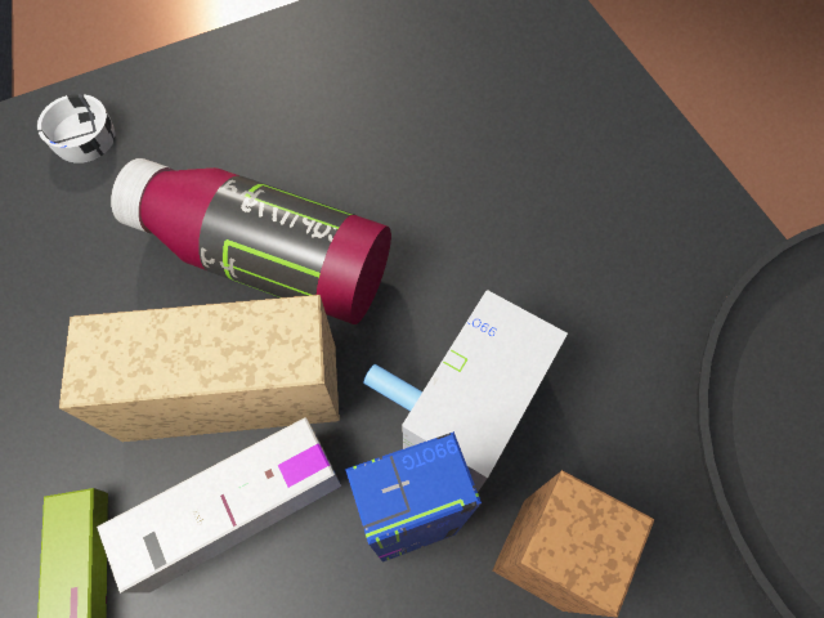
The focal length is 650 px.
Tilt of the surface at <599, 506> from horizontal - 0°
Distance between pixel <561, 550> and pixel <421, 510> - 49 mm
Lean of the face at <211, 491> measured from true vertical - 90°
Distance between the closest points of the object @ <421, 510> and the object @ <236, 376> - 38 mm
